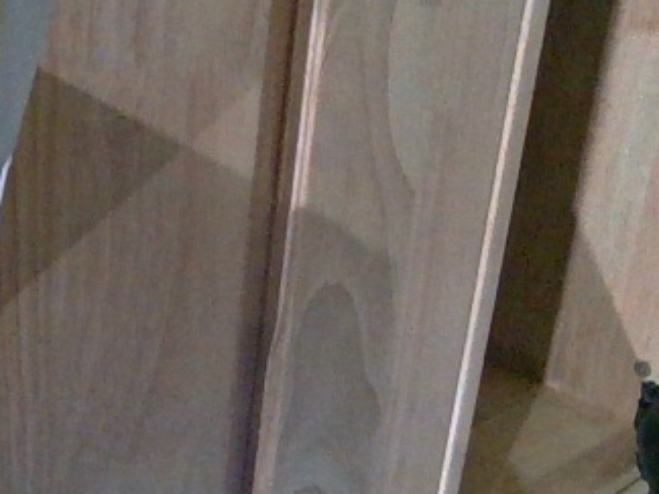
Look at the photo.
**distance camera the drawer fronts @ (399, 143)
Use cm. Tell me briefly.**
It's 36.0cm away.

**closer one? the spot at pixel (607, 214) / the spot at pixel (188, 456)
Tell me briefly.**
The nearer one is the spot at pixel (188, 456).

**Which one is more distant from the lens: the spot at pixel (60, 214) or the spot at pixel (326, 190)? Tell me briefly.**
The spot at pixel (326, 190) is further away.

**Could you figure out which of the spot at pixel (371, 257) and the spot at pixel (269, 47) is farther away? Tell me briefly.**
My answer is the spot at pixel (371, 257).

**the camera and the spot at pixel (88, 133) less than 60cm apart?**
Yes.

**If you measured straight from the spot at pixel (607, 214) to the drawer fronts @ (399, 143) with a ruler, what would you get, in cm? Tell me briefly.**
Straight line: 46.7cm.

